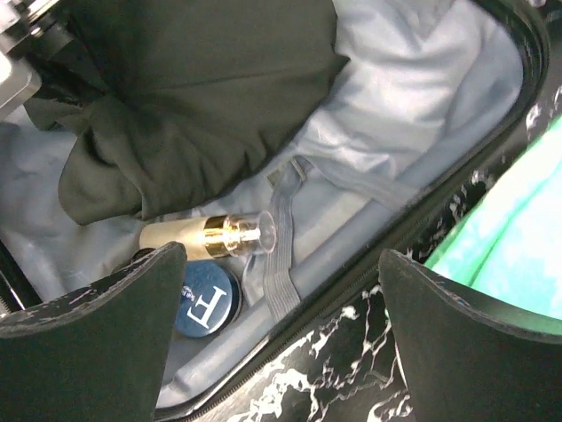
Distance of point <337, 67> from camera < 50 cm? Answer: Yes
What's the depth to point <242, 196>? Measure in centimetres. Tell me briefly. Answer: I'd estimate 33.1 cm.
Range to the blue tin? Measure in centimetres. Tell me briefly. Write "absent" for anything that's not in the picture. Answer: It's roughly 28.9 cm from the lens.
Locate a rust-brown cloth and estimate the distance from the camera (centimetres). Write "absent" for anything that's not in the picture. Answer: absent
Any gold-capped bottle in view? Answer: Yes
